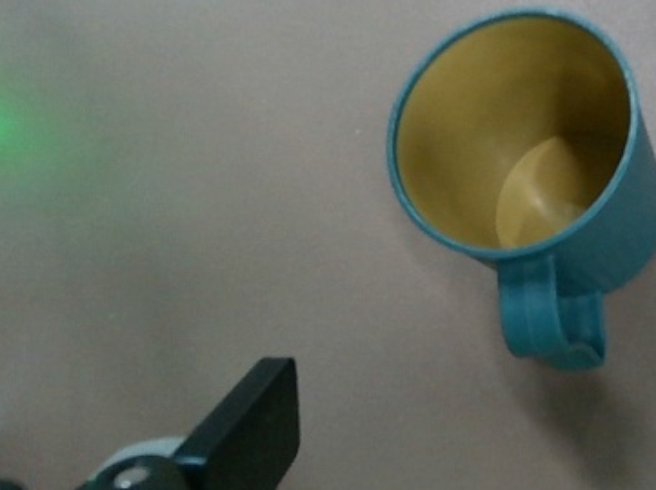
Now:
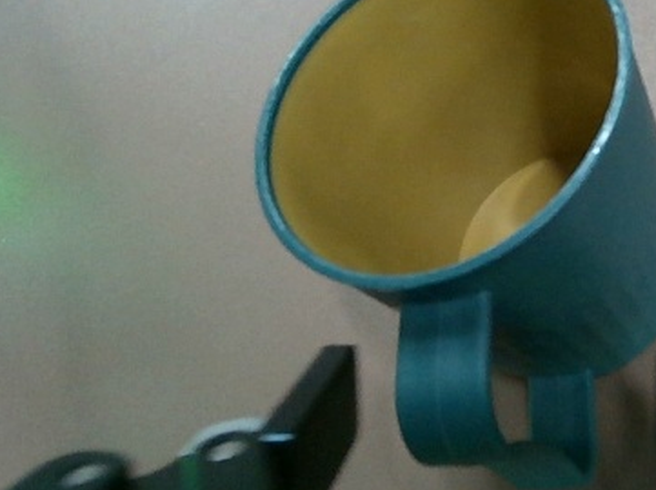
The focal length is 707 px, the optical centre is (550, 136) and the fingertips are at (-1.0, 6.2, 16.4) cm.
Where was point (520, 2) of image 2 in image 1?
[549, 46]
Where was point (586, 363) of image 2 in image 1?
[597, 287]
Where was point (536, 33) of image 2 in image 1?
[558, 63]
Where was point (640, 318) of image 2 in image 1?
[634, 257]
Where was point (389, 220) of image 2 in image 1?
[456, 193]
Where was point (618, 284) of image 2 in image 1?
[626, 241]
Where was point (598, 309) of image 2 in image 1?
[611, 257]
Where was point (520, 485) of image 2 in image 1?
[559, 367]
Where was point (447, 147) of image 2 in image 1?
[490, 136]
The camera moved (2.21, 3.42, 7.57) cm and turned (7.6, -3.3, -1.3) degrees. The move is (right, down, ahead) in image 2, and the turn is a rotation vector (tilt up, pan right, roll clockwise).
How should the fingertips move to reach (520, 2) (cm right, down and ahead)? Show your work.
In image 1: (549, 46)
Lens distortion: small
Corrected for the turn = (549, 46) rotated by (-7.6, 3.3, 1.3) degrees = (591, 141)
Disparity in y = 141 - 2 = 139 px
Pixels from centre = 141 - 136 = 5 px
Depth = (focal length * move down - pixels from centre * move ahead) / disparity = (707 * 3.42 - 5 * 7.57) / 139 = (2417.94 - 37.85) / 139 = 2380.09 / 139 = 17.1 cm
Right of the camera = (x - centre x) * depth / focal length = (520 - 550) * 17.1 / 707 = -0.7 cm
Down from the camera = (y - centre y) * depth / focal length = (2 - 136) * 17.1 / 707 = -3.2 cm
Offset = (right, down, depth) - fingertips = (-0.7, -3.2, 17.1) - (-1.0, 6.2, 16.4) = (0.3, -9.4, 0.7) cm
Between the fingers? no
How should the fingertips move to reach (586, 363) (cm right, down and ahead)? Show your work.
In image 1: (597, 287)
Lens distortion: small
Corrected for the turn = (597, 287) rotated by (-7.6, 3.3, 1.3) degrees = (636, 391)
Disparity in x = 636 - 586 = 50 px
Pixels from centre = 636 - 550 = 86 px
Depth = (focal length * move right - pixels from centre * move ahead) / disparity = (707 * 2.21 - 86 * 7.57) / 50 = (1562.47 - 651.02) / 50 = 911.45 / 50 = 18.2 cm
Right of the camera = (x - centre x) * depth / focal length = (586 - 550) * 18.2 / 707 = 0.9 cm
Down from the camera = (y - centre y) * depth / focal length = (363 - 136) * 18.2 / 707 = 5.8 cm
Offset = (right, down, depth) - fingertips = (0.9, 5.8, 18.2) - (-1.0, 6.2, 16.4) = (1.9, -0.4, 1.8) cm
Between the fingers? no
